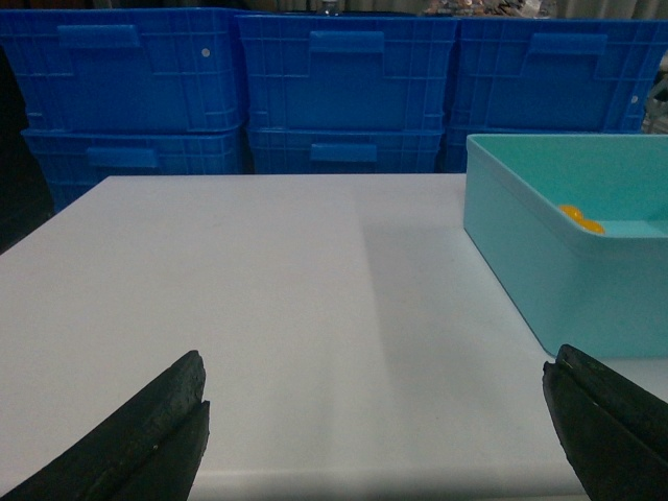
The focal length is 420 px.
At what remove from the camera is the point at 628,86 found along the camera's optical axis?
628 millimetres

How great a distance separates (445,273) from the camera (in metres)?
0.395

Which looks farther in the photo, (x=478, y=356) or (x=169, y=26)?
(x=169, y=26)

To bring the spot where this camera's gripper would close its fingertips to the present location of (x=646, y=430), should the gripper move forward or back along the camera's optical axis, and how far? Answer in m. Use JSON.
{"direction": "back", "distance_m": 0.027}

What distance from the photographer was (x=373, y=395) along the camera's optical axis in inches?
10.54

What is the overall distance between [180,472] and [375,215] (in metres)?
0.440

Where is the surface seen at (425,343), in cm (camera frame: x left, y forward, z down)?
(-6.0, 31.0, 6.2)

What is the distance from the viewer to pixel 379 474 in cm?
22.2

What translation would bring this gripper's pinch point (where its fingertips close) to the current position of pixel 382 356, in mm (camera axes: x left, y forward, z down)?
(-19, 199, 46)

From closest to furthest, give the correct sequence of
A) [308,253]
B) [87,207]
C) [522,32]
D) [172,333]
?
[172,333] < [308,253] < [87,207] < [522,32]

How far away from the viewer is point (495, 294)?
366 millimetres

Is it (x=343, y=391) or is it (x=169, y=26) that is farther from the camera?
(x=169, y=26)

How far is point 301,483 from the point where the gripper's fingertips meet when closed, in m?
0.154

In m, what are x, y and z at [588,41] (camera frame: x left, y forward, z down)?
(-0.343, 0.588, -0.308)

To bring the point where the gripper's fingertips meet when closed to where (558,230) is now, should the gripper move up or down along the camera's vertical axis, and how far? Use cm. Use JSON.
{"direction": "up", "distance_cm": 4.2}

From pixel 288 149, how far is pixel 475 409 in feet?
1.680

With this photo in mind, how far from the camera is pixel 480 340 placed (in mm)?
314

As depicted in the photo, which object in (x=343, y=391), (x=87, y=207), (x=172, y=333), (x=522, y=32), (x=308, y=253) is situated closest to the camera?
(x=343, y=391)

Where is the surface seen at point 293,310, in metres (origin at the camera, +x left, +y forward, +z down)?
(0.041, 0.345, 0.041)

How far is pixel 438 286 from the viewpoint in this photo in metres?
0.377

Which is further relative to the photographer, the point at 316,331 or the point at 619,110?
the point at 619,110

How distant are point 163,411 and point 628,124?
0.790 m

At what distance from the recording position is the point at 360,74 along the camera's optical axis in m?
0.599

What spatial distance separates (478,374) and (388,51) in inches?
18.66

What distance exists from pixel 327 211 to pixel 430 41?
11.34 inches

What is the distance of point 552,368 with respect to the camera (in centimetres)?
10.2

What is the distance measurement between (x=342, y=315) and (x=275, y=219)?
20.0cm
